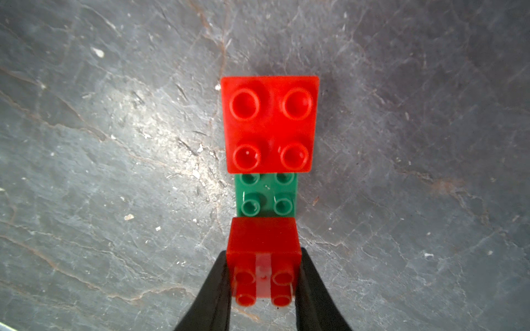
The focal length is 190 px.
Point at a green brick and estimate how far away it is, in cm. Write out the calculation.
Pixel: (265, 192)
Endpoints: (236, 195), (296, 195)
Apparent span = 296 - 236 = 60 px
True span ≈ 3.0 cm
Depth = focal length × true span / apparent span = 190 × 3.0 / 60 = 9.5 cm
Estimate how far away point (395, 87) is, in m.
0.098
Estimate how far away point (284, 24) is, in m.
0.087
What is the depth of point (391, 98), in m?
0.100
